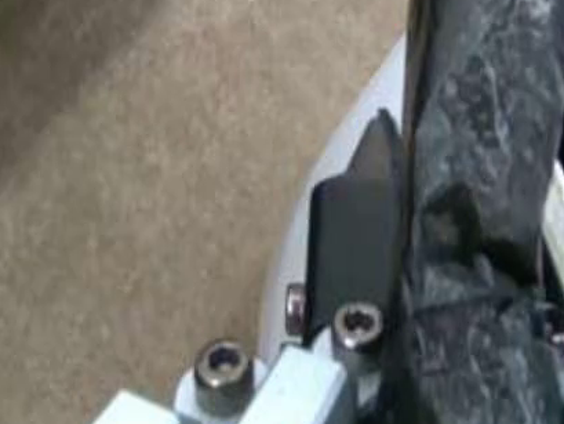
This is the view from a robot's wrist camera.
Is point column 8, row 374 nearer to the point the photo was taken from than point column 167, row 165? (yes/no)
yes
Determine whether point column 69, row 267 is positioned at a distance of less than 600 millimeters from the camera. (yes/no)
yes
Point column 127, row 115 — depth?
roughly 494 millimeters
